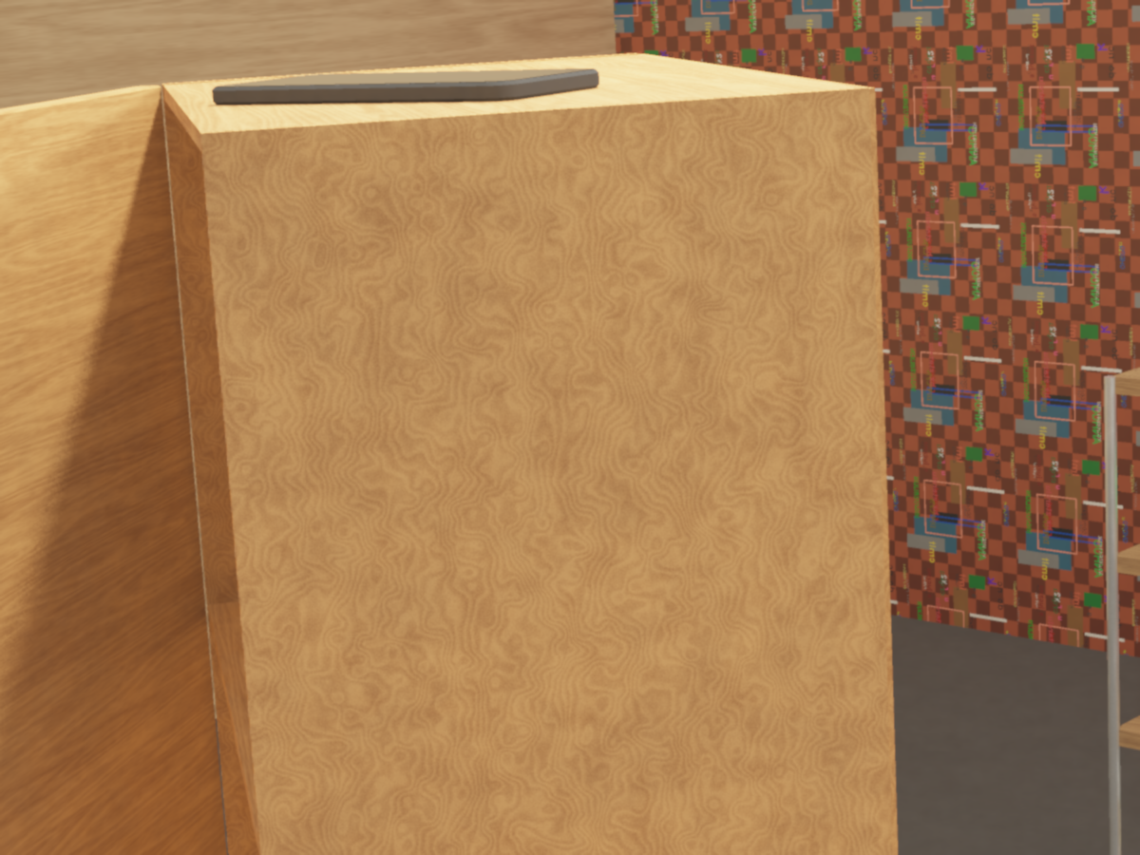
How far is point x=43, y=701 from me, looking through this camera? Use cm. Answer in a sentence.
That's 114.0 centimetres.
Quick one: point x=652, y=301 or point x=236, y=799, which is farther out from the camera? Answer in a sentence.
Point x=236, y=799 sits farther back.
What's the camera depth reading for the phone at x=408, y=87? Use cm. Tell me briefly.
Approximately 100.2 centimetres.
